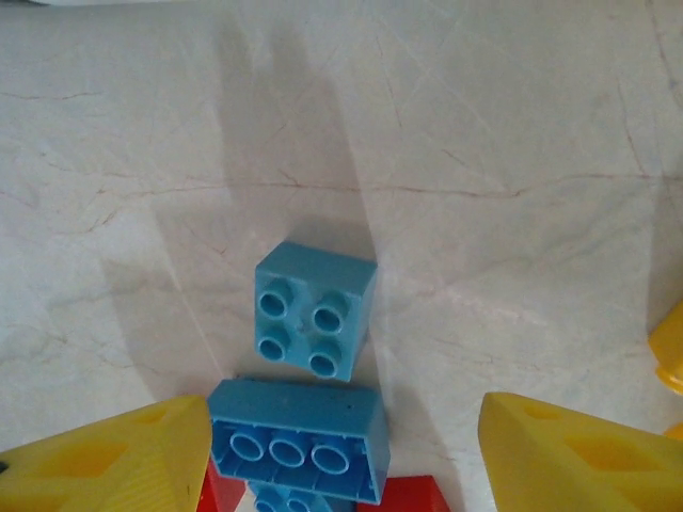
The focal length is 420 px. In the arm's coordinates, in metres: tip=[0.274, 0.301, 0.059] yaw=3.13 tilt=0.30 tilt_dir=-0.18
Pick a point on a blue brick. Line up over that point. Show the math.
Blue brick: pixel (314, 292)
Spot straight below the gripper: (384, 312)
Offset right in the image ≈ -0.015 m
Offset up in the image ≈ 0.015 m
Image right, in the arm's axes = (cos(yaw), sin(yaw)) = (cos(3.13), sin(3.13)) = (-1.000, 0.012)
Image up, in the arm's axes = (-sin(yaw), cos(yaw)) = (-0.012, -1.000)
Move = offset right · image right + offset up · image up = -0.015 · (-1.000, 0.012) + 0.015 · (-0.012, -1.000) = (0.015, -0.015) m
New position = tip + move = (0.274, 0.301) + (0.015, -0.015) = (0.289, 0.286) m
Length of the move = √(0.015² + (-0.015)²) = 0.021 m
Already lined up (within 0.02 m)? 0.021 ≥ 0.02, so no
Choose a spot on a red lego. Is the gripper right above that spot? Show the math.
Red lego: pixel (407, 493)
Spot straight below the gripper: (384, 312)
Offset right in the image ≈ 0.012 m
Offset up in the image ≈ -0.079 m
Image right, in the arm's axes = (cos(yaw), sin(yaw)) = (cos(3.13), sin(3.13)) = (-1.000, 0.012)
Image up, in the arm's axes = (-sin(yaw), cos(yaw)) = (-0.012, -1.000)
Move = offset right · image right + offset up · image up = 0.012 · (-1.000, 0.012) + (-0.079) · (-0.012, -1.000) = (-0.011, 0.079) m
New position = tip + move = (0.274, 0.301) + (-0.011, 0.079) = (0.263, 0.380) m
Length of the move = √((-0.011)² + 0.079²) = 0.080 m
Lined up (within 0.02 m)? 0.080 ≥ 0.02, so no
